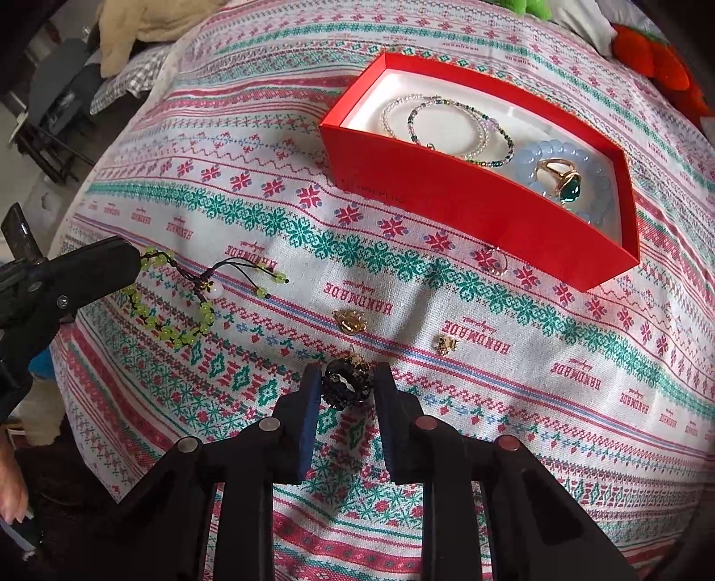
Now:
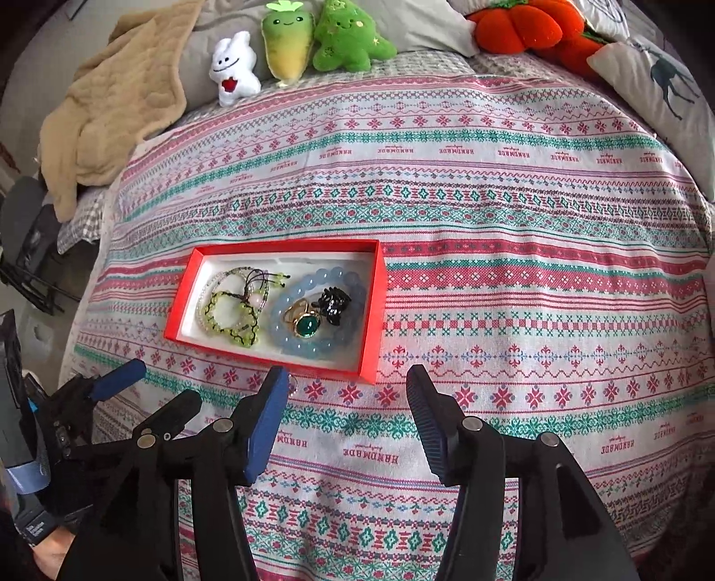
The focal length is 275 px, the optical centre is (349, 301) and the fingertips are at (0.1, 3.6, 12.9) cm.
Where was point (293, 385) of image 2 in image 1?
[503, 263]
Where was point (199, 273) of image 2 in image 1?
[379, 81]
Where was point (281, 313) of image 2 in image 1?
[535, 162]
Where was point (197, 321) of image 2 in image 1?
[382, 127]
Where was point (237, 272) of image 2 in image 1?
[448, 102]
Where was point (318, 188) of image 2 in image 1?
[516, 79]
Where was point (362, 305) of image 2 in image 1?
[611, 202]
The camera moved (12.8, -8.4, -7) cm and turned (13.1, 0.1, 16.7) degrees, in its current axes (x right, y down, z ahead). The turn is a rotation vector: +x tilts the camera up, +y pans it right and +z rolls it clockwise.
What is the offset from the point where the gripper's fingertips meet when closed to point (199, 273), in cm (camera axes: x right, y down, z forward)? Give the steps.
Match in image 1: (379, 81)
Lens distortion: too large to triangulate
Depth ≈ 23.6 cm
Right of the camera ≈ -14.5 cm
Down from the camera ≈ -2.7 cm
From the fingertips = (right, down, depth) - fingertips = (-14.5, -2.7, 23.6) - (0.1, 3.6, 12.9) = (-14.6, -6.3, 10.7) cm
Between the fingers? no
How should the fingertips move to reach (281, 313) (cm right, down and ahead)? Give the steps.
Match in image 1: (535, 162)
Lens distortion: too large to triangulate
Depth ≈ 19.9 cm
Right of the camera = (x - centre x) × depth / focal length = (281 - 349) × 19.9 / 275 = -4.9 cm
Down from the camera = (y - centre y) × depth / focal length = (313 - 301) × 19.9 / 275 = 0.9 cm
From the fingertips = (right, down, depth) - fingertips = (-4.9, 0.9, 19.9) - (0.1, 3.6, 12.9) = (-5.0, -2.7, 7.0) cm
Between the fingers? no
